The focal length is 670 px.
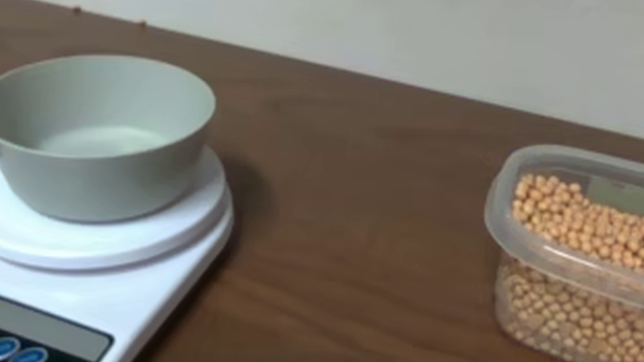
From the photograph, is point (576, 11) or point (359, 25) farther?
point (359, 25)

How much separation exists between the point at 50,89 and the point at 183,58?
0.250 metres

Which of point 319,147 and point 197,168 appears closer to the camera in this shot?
point 197,168

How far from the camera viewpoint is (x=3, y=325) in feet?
0.966

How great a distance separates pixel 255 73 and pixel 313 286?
0.294m

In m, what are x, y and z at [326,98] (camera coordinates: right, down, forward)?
(0.004, -0.070, 0.572)

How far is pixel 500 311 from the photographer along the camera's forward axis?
0.345 meters

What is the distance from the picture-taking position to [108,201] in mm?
321

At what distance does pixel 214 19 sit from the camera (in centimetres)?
66.3

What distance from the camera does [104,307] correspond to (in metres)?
0.306

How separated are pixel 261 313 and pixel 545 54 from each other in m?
0.372

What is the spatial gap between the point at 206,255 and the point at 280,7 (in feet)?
1.153

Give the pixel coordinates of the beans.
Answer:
(636,265)

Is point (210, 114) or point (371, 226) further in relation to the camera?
point (371, 226)

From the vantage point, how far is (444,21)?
0.593 metres

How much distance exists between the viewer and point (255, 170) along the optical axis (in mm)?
461

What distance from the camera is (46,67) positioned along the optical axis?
0.377m

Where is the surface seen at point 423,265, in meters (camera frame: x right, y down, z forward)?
(0.059, 0.049, 0.387)
